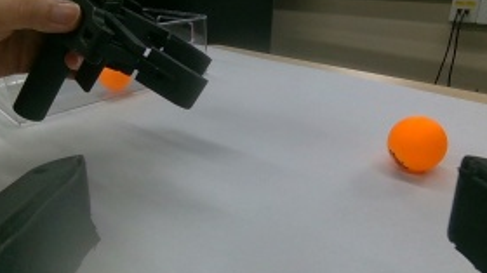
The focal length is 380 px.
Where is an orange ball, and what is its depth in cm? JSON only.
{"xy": [418, 138], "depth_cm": 25.9}
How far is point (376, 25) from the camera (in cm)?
158.6
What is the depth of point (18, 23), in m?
0.222
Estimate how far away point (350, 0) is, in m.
1.629
